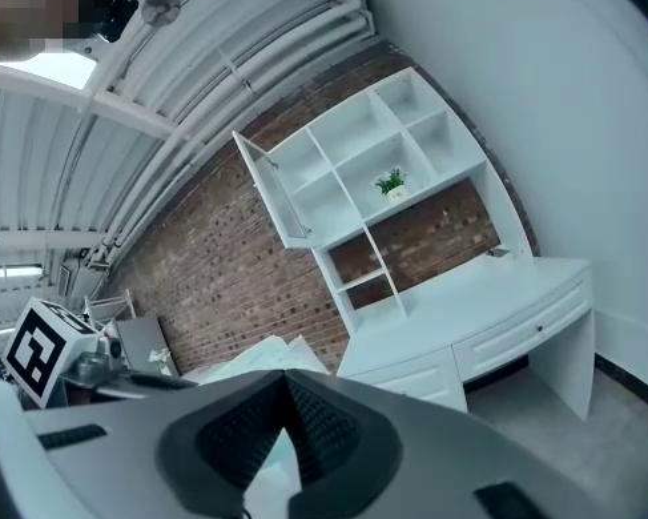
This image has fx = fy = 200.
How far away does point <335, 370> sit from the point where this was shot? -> Point <335, 370> sits about 1.359m away.
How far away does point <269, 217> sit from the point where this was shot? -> Point <269, 217> sits about 1.467m away.
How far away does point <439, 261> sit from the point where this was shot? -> Point <439, 261> sits about 1.197m away.
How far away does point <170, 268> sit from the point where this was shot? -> Point <170, 268> sits about 1.765m away.
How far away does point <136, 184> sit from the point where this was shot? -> Point <136, 184> sits about 1.294m away.
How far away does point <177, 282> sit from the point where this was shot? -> Point <177, 282> sits about 1.739m away.
